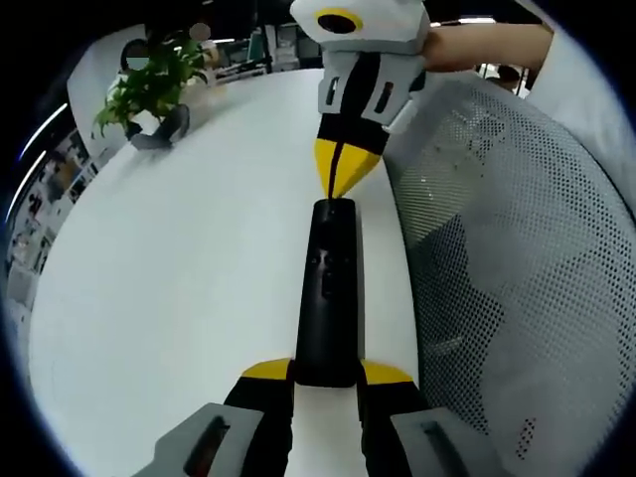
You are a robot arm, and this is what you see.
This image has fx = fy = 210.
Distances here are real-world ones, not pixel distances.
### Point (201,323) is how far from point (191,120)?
0.534 metres

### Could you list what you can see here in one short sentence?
I can see a long black object like a remote control, two grippers with yellow tips, a potted plant, a white table and a grey mesh basket.

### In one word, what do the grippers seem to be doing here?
Grasping

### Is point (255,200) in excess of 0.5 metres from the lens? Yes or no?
no

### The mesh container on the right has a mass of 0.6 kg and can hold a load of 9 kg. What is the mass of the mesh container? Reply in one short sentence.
The mesh container has a mass of 0.6 kg.

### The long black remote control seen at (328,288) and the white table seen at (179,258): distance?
0.159 metres

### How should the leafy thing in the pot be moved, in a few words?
Hold the pot, not the leaves.

